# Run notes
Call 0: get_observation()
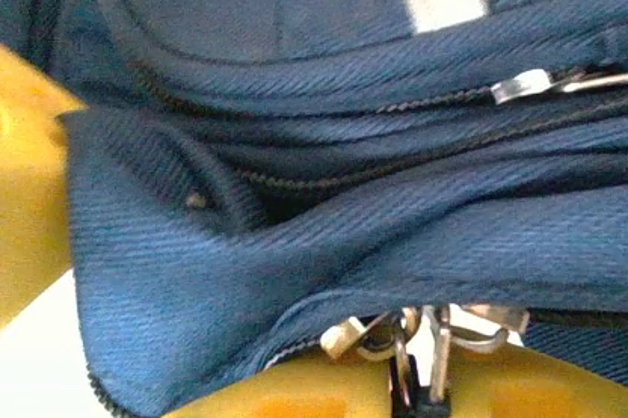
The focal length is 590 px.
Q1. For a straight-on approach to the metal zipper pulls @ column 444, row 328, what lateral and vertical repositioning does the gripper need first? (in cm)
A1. 0.4 centimetres to the right; 1.8 centimetres up

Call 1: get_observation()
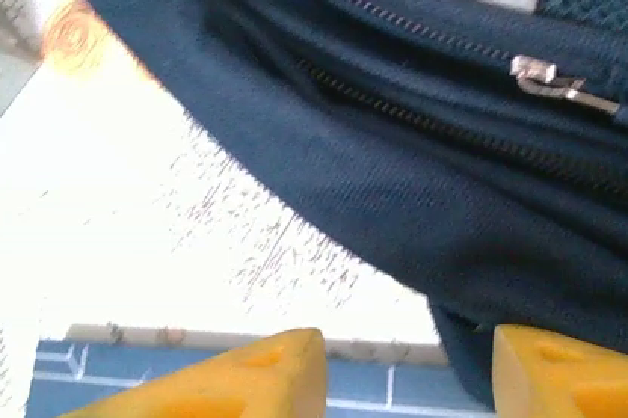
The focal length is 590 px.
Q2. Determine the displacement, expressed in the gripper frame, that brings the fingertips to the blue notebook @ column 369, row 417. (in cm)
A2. 0.9 centimetres to the left; 5.0 centimetres down; 2.8 centimetres forward

